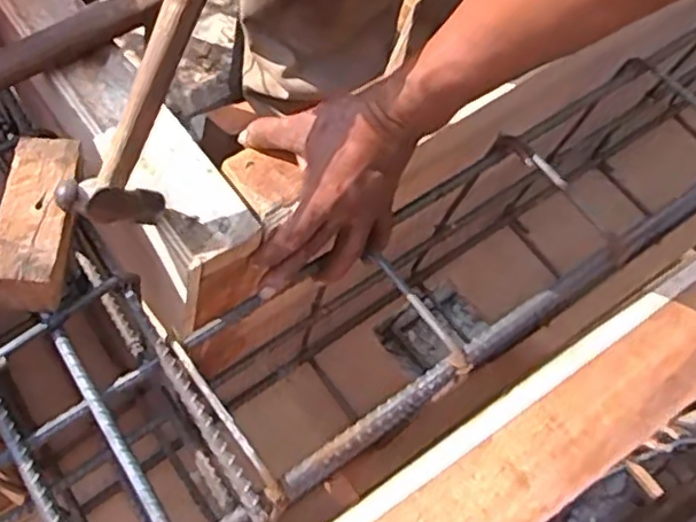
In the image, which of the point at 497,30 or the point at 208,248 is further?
the point at 208,248

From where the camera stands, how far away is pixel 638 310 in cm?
58.4

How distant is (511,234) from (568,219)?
0.095 m

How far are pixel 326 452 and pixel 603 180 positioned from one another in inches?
29.57

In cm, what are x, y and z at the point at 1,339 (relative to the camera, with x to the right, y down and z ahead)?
(-42.4, 9.9, 78.9)

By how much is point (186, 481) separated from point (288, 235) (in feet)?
1.324

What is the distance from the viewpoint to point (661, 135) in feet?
3.780

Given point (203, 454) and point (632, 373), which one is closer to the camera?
point (632, 373)

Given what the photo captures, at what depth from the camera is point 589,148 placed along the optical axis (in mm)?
1146

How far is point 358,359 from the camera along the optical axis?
3.073ft

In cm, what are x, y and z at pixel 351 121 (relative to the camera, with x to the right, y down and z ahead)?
(-0.1, -10.0, 50.7)

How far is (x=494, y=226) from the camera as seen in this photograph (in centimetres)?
104.2

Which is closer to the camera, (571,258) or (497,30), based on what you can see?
(497,30)

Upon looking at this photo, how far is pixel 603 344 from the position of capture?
0.564 meters

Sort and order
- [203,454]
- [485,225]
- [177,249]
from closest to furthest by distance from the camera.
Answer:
[177,249], [203,454], [485,225]

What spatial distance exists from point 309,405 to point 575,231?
0.467 m

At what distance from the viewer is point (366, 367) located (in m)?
0.937

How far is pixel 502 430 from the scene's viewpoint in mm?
515

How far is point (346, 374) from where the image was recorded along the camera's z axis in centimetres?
92.1

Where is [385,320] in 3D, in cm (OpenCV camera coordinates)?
(4.0, 7.6, 96.0)

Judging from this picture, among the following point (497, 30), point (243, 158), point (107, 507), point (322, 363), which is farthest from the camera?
point (322, 363)

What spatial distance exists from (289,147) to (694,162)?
793 mm

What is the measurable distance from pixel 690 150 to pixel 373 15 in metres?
0.679
